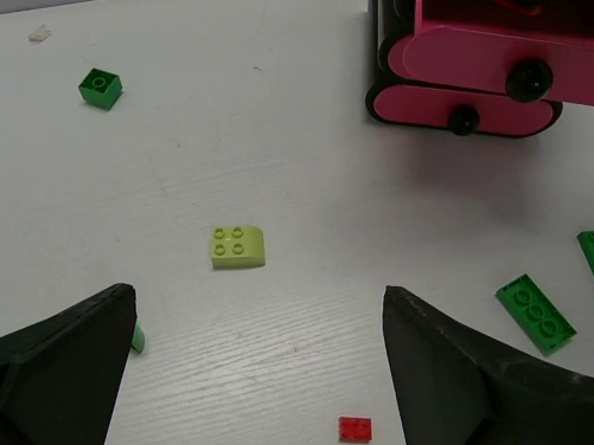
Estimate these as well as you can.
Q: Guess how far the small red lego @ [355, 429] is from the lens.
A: 35.0 cm.
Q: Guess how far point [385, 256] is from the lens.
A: 43.6 cm.
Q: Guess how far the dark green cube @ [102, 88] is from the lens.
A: 48.9 cm.
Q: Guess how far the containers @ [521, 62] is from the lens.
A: 34.6 cm.
